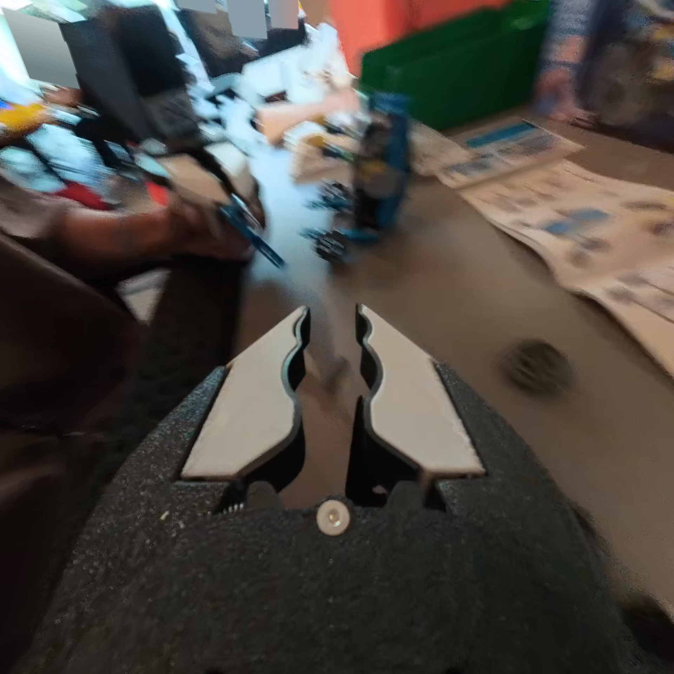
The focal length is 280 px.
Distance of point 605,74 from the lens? 33.0 centimetres.
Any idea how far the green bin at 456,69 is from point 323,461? 54.3 centimetres.
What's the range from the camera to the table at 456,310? 24.9 centimetres.
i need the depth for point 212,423 7.4 centimetres.
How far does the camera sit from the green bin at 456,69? 40.3 centimetres.
